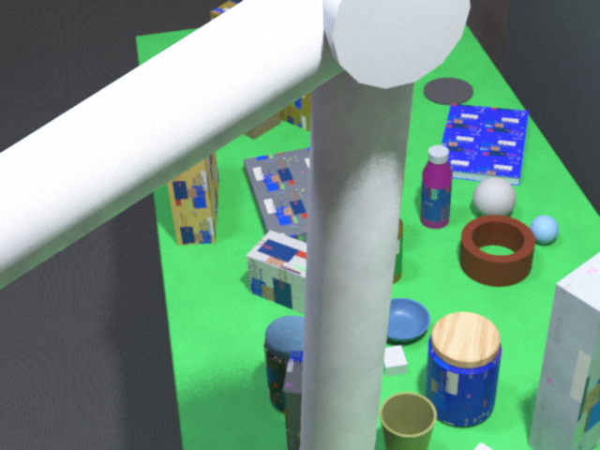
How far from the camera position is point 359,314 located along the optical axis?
0.761m

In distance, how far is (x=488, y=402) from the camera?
45.84 inches

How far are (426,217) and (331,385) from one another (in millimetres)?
691

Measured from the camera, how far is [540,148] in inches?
64.13

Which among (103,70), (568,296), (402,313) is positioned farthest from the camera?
(103,70)

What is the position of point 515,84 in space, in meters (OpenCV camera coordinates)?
(0.498, -0.324, 2.187)

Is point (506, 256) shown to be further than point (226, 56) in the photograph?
Yes

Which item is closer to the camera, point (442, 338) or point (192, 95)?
point (192, 95)

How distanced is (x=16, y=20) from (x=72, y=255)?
150.5cm

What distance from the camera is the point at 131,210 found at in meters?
2.764

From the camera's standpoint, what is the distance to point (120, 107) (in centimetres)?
58.3

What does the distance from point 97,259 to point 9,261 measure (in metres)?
2.055

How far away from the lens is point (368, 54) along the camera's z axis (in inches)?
23.41

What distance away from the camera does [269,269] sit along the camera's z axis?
4.359ft

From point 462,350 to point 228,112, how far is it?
0.617m

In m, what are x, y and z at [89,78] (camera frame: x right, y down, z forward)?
(-0.747, -0.521, 3.358)

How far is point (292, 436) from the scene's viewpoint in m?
1.063
